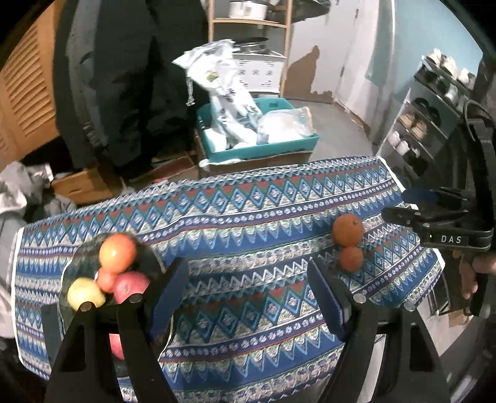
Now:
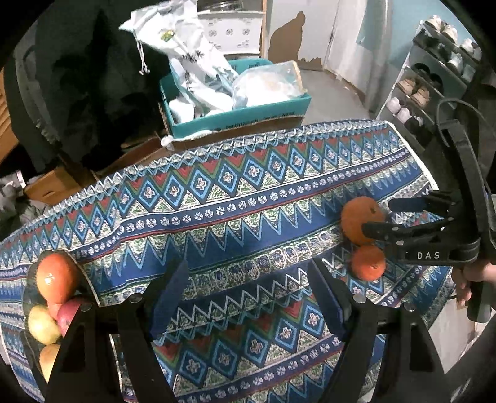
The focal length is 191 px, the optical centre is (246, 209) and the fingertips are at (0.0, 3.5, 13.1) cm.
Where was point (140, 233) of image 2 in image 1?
[196, 226]
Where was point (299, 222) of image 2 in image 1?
[303, 229]
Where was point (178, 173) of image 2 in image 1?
[222, 189]
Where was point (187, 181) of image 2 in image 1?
[229, 196]
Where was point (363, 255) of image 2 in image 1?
[349, 254]
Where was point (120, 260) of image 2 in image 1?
[177, 244]
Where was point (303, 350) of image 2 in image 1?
[287, 322]
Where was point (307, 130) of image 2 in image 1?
[313, 166]
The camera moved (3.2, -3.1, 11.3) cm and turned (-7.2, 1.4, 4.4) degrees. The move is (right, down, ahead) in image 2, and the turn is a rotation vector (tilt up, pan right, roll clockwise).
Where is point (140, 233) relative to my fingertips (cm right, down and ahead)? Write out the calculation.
Same point in image 1: (196, 226)
Lens distortion: too large to triangulate
Depth by eye: about 19.1 cm
Right of the camera: about -12.0 cm
Down from the camera: about 2.8 cm
Offset = (right, down, depth) - fingertips = (-12.0, 2.8, 19.1) - (0.0, 3.5, 13.1) = (-12.0, -0.7, 6.0) cm
Would closing now pinch that exact spot? no
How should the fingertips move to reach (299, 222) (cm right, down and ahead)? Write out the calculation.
Same point in image 1: (303, 229)
Lens distortion: small
With the camera's turn undone = (303, 229) rotated by (7.2, -1.4, -4.4) degrees = (298, 201)
Shift in y = 201 - 222 = -21 px
Pixels from centre = 201 - 209 = -8 px
Depth = (focal length * move down - pixels from centre * move ahead) / shift = (191 * (-3.1) - (-8) * 11.3) / (-21) = (-592.1 - (-90.4)) / (-21) = -501.7 / (-21) = 23.9 cm
Right of the camera: about 6.8 cm
Down from the camera: about 1.7 cm
Offset = (right, down, depth) - fingertips = (6.8, 1.7, 23.9) - (0.0, 3.5, 13.1) = (6.8, -1.8, 10.8) cm
Would closing now pinch that exact spot? no
